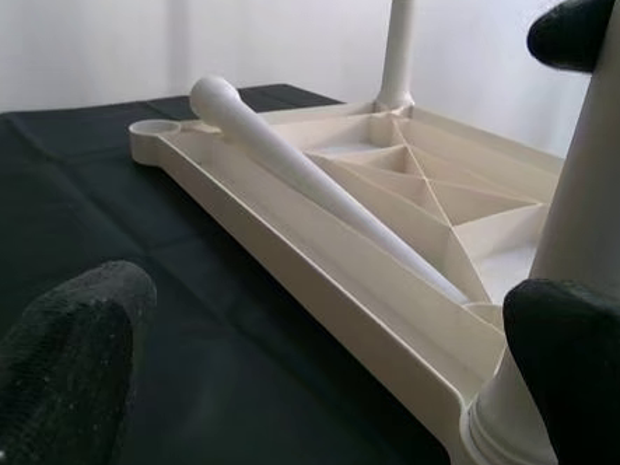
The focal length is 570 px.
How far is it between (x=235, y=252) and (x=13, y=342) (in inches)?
11.85

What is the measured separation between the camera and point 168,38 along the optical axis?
694 millimetres

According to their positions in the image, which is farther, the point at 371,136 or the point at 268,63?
the point at 268,63

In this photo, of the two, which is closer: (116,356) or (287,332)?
(116,356)

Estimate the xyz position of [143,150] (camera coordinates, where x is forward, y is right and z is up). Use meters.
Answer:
(0.489, -0.145, 0.071)

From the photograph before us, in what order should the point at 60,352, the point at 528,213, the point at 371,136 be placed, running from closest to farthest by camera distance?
1. the point at 60,352
2. the point at 528,213
3. the point at 371,136

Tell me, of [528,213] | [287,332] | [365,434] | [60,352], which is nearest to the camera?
[60,352]

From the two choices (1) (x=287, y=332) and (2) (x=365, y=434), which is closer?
(2) (x=365, y=434)

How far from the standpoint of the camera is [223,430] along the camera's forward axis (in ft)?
0.78

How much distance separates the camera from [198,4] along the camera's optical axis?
0.70 metres

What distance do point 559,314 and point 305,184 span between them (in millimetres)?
308

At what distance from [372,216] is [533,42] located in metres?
0.20

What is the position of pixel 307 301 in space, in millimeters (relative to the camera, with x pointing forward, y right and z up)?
(302, -2, -36)

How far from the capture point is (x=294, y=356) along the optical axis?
283 mm

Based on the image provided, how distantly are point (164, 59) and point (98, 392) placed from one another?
0.69 meters

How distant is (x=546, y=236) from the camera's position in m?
0.17

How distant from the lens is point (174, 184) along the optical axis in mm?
464

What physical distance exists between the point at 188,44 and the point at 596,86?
64.2 cm

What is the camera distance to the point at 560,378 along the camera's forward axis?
0.277 feet

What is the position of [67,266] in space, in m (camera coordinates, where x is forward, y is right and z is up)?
(0.339, -0.145, -0.021)

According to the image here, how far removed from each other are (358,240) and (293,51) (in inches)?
21.99

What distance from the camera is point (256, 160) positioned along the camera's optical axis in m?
0.44

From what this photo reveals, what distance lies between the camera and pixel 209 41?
2.406 feet
